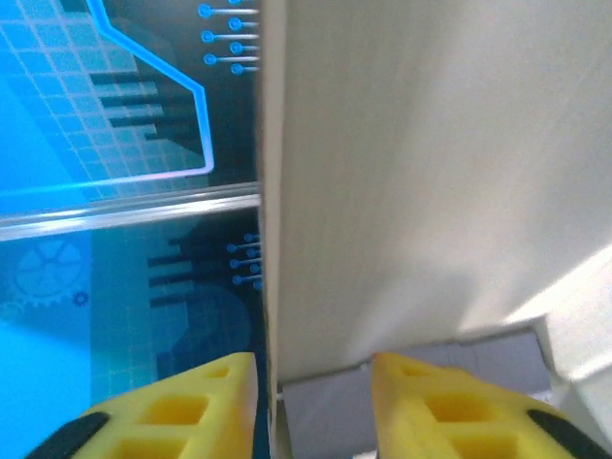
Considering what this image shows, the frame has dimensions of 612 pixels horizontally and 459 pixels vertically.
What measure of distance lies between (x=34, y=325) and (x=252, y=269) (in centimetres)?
41.0

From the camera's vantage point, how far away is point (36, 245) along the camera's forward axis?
0.760 metres

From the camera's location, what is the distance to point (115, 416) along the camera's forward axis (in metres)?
0.063

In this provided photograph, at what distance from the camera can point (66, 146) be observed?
25.33 inches

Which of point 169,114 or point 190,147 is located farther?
point 190,147

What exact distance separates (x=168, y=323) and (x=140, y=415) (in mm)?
709

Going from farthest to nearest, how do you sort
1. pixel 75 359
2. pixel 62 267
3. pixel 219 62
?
pixel 62 267 > pixel 75 359 > pixel 219 62

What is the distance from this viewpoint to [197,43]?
537 mm

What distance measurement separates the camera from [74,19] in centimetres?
47.4

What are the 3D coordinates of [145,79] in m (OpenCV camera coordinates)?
(-0.240, -0.225, 0.569)

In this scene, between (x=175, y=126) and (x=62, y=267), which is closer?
(x=175, y=126)

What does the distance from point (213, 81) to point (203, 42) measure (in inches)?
2.77

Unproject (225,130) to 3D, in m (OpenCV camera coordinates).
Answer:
(-0.147, -0.180, 0.695)

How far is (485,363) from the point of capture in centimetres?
18.6

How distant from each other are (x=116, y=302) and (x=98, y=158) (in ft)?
0.889

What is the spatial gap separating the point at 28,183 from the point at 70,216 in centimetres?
10.2

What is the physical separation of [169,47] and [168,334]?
0.491 meters

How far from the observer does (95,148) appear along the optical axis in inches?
26.14

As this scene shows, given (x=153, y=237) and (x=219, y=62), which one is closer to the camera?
(x=219, y=62)

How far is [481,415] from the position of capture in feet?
0.225

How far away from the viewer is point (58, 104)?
22.55 inches

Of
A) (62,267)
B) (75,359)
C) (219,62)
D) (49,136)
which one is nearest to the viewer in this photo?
(219,62)

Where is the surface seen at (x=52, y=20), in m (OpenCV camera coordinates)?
(-0.313, -0.258, 0.470)
